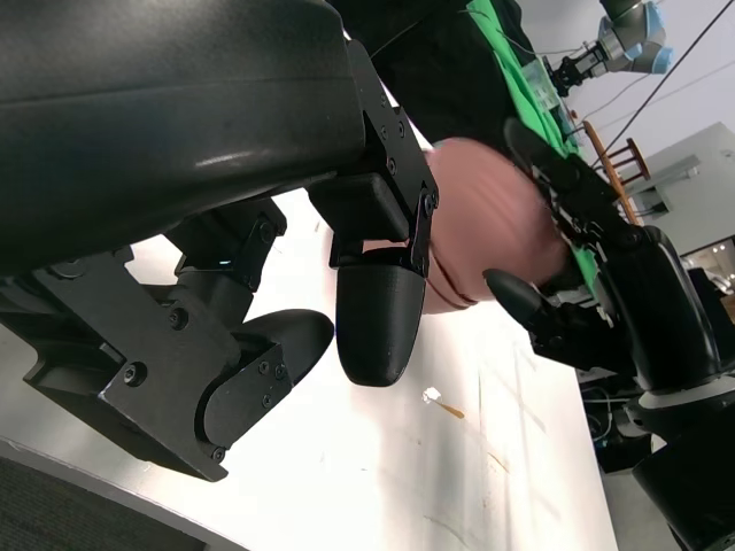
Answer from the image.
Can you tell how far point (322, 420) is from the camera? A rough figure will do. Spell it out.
Twenty-six centimetres
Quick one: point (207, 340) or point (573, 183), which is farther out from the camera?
Point (573, 183)
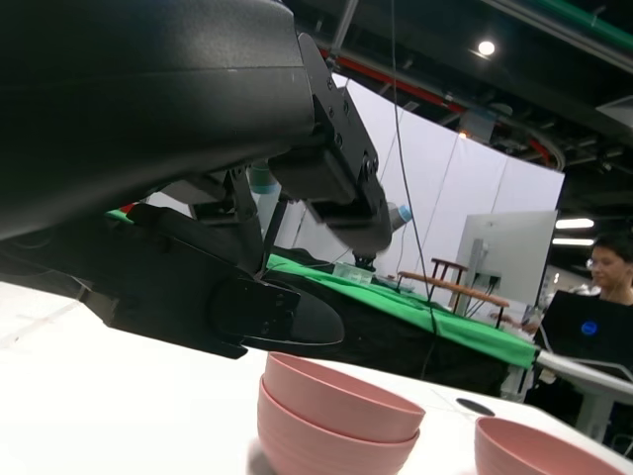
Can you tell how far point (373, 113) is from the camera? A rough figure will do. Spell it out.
Two hundred thirty-eight centimetres
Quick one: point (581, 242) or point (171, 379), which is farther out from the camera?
Point (581, 242)
